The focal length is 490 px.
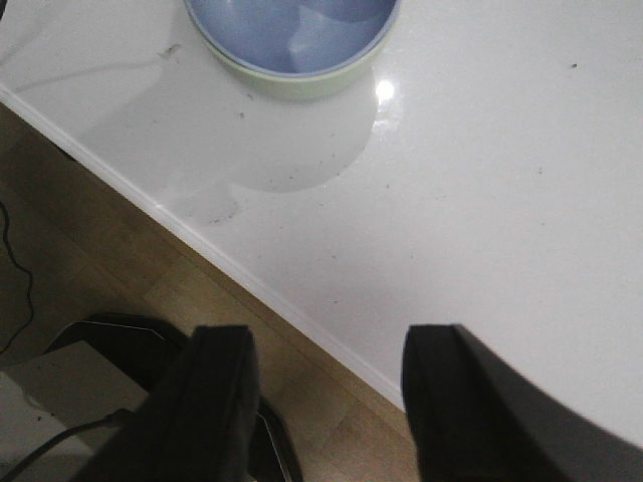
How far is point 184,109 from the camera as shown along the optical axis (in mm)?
348

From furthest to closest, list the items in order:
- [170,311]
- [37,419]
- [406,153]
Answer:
[170,311] → [37,419] → [406,153]

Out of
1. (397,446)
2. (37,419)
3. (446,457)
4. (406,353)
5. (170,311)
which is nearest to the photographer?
(446,457)

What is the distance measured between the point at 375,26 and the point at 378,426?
0.88 metres

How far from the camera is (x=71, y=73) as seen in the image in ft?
1.16

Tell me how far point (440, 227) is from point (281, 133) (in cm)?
12.6

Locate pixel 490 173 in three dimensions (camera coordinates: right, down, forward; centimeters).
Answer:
(11.7, -3.8, 33.8)

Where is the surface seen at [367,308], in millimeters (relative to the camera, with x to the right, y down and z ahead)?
(31, 50, 310)

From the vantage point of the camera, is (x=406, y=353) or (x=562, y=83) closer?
(x=406, y=353)

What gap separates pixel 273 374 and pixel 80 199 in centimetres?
60.0

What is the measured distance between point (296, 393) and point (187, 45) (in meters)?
0.82

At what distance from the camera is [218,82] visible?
0.35 metres

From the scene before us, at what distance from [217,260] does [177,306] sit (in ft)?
2.68

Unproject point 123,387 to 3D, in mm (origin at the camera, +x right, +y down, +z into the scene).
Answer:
(-320, 259, 818)

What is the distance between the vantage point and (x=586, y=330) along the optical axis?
1.012ft

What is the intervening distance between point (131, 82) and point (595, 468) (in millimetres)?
361

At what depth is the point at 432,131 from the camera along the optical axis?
347 mm

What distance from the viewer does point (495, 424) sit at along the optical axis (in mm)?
79

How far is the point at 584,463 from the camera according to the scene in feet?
0.21

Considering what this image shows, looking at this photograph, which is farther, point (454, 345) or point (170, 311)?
point (170, 311)

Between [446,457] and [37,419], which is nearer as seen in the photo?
[446,457]

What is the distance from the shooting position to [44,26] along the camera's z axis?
366mm

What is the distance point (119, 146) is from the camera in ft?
1.11
